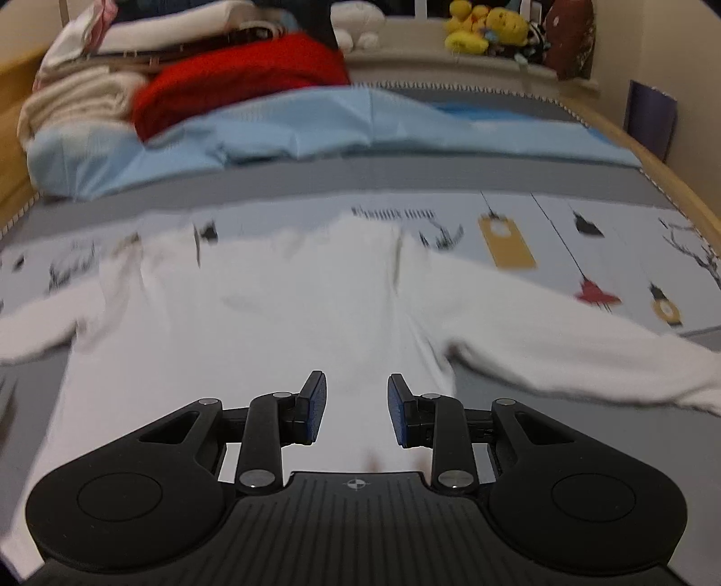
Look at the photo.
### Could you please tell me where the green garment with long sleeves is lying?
The long-sleeved garment is white, not green, and it lies on the printed sheet.

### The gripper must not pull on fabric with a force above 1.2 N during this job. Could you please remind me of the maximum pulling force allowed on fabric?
1.2 N

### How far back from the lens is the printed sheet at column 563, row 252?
about 41.3 cm

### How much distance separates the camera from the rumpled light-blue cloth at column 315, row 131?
about 64.7 cm

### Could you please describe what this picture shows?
A white long-sleeved garment is spread out over a printed sheet on a grey surface, with a black two-fingered gripper in front and folded fabrics and plush toys at the back.

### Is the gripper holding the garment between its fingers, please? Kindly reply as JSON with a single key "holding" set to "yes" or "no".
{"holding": "no"}

